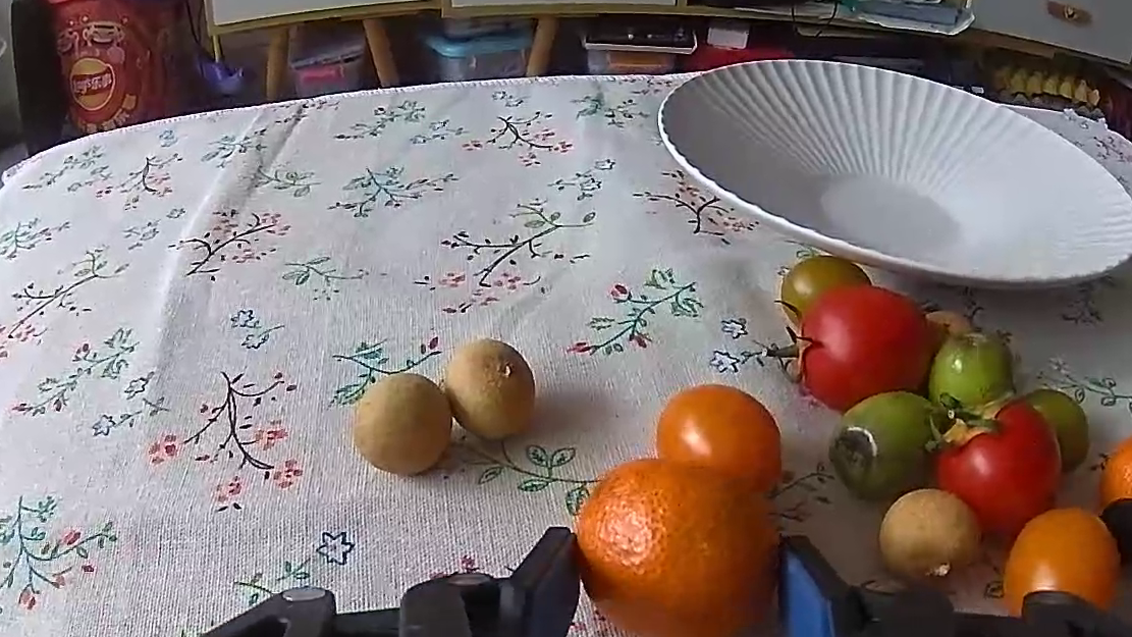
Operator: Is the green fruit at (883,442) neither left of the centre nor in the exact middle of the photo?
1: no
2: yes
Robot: 2: yes
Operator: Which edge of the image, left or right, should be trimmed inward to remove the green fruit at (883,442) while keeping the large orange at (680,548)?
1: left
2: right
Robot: 2: right
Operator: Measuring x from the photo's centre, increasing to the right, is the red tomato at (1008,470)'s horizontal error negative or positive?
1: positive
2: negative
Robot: 1: positive
